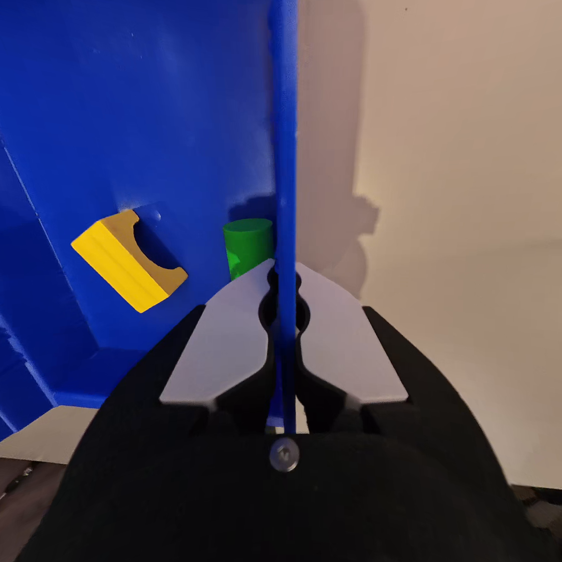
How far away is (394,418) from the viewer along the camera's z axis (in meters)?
0.060

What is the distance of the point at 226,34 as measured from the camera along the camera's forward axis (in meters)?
0.126

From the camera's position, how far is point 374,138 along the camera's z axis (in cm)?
14.3

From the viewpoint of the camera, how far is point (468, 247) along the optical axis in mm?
163

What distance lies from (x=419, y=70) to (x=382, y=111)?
0.023 meters

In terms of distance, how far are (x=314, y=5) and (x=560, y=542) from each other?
9.142 ft

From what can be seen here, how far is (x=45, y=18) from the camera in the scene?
13.4 cm

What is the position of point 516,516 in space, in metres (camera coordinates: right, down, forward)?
(0.043, 0.043, 0.045)

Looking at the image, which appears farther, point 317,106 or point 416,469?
point 317,106

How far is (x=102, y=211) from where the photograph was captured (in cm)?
18.1

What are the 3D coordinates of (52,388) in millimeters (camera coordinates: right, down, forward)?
(-183, 87, 209)

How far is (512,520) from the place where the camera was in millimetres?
44

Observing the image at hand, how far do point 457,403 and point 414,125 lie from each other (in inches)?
5.61

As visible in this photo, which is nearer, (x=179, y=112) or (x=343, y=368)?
(x=343, y=368)

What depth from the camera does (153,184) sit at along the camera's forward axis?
0.547ft

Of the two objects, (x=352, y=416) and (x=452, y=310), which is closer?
(x=352, y=416)

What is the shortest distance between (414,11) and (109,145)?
18.0 cm

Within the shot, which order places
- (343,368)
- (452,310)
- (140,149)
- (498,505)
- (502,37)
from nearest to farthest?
1. (498,505)
2. (343,368)
3. (502,37)
4. (140,149)
5. (452,310)

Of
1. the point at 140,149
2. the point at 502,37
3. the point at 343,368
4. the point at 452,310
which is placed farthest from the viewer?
the point at 452,310

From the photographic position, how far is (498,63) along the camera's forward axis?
120 mm

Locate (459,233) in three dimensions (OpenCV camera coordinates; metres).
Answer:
(0.117, -0.031, 0.160)

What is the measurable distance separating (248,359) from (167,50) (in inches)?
6.39

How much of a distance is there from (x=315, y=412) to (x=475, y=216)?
0.159 metres
